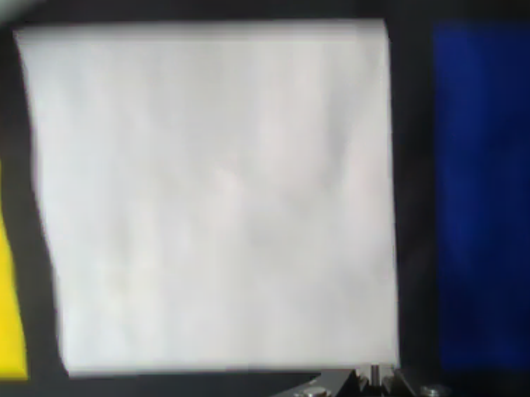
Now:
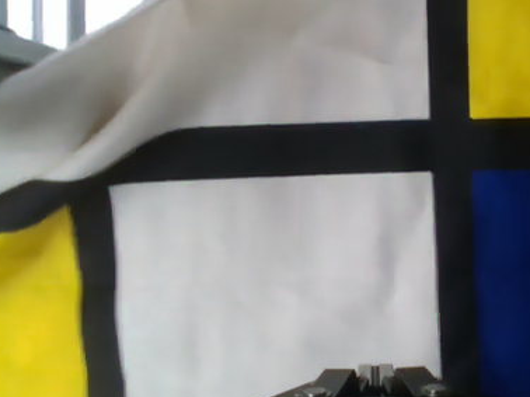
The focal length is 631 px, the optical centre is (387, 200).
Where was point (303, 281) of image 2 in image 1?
[242, 157]
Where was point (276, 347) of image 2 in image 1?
[216, 229]
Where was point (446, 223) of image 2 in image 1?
[404, 92]
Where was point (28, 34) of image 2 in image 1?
out of view
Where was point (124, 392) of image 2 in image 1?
[53, 275]
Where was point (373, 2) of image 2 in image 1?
out of view
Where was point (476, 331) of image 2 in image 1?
[436, 215]
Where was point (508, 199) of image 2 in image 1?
[476, 64]
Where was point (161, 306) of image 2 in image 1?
[87, 183]
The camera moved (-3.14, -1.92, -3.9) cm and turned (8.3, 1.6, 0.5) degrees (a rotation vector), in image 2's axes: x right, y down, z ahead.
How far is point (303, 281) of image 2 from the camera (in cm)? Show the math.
Match in image 1: (242, 157)
Lens distortion: small
With the camera's turn undone = (242, 157) rotated by (-8.3, -1.6, -0.5) degrees = (223, 250)
Disparity in x = 223 - 303 = -80 px
Pixels from centre = 223 - 387 = -164 px
Depth = (focal length * move right - pixels from centre * move ahead) / disparity = (631 * (-3.14) - (-164) * (-3.9)) / (-80) = (-1981.34 - 639.6) / (-80) = -2620.94 / (-80) = 32.8 cm
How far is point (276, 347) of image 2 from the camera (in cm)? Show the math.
Match in image 1: (216, 229)
Lens distortion: small
With the camera's turn undone = (216, 229) rotated by (-8.3, -1.6, -0.5) degrees = (194, 324)
Disparity in x = 194 - 276 = -82 px
Pixels from centre = 194 - 387 = -193 px
Depth = (focal length * move right - pixels from centre * move ahead) / disparity = (631 * (-3.14) - (-193) * (-3.9)) / (-82) = (-1981.34 - 752.7) / (-82) = -2734.04 / (-82) = 33.3 cm
